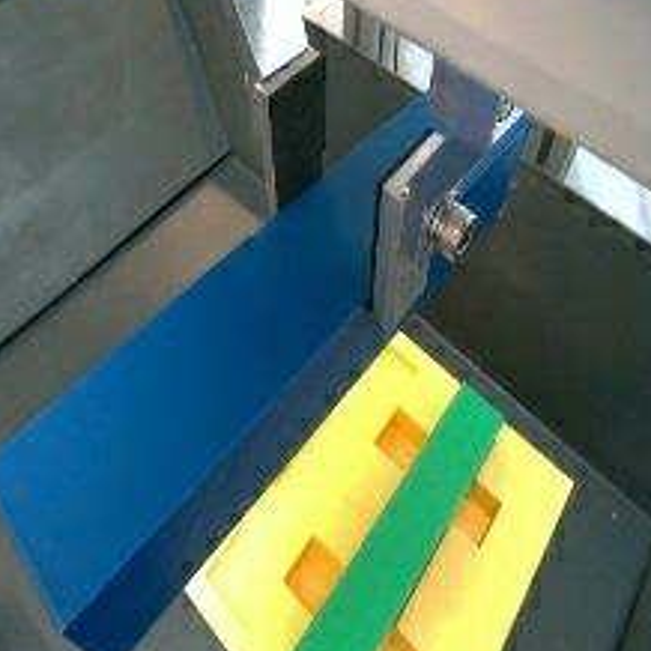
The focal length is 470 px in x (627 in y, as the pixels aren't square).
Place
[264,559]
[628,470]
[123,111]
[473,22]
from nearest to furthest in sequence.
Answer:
[473,22]
[264,559]
[628,470]
[123,111]

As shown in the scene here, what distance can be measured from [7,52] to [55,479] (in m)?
0.48

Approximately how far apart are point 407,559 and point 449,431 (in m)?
0.08

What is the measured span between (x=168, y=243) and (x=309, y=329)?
0.42m

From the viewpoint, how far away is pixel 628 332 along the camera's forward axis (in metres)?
0.35

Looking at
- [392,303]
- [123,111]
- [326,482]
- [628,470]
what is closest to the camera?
[392,303]

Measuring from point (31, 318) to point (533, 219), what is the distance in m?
0.47

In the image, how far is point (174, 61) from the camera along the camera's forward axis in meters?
0.54

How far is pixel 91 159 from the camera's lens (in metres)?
0.49

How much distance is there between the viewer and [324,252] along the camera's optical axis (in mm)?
149

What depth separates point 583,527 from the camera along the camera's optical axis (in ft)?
1.27

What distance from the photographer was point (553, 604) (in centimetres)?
35.9

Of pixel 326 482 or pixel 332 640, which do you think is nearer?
pixel 332 640

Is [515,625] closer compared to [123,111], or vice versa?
[515,625]

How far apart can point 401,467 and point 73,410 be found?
0.981 ft

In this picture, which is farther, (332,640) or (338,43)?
(338,43)

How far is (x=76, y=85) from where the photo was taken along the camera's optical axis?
19.02 inches

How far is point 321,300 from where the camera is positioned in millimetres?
140

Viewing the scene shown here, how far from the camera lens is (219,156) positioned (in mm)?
572

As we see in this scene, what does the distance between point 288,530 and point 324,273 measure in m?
0.22

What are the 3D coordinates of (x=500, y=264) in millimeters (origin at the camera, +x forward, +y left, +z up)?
(404, -150, 39)

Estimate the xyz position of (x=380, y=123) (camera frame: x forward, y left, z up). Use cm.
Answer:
(43.7, -5.1, 14.0)

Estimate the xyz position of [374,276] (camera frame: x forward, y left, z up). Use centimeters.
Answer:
(13.7, -1.4, 1.1)
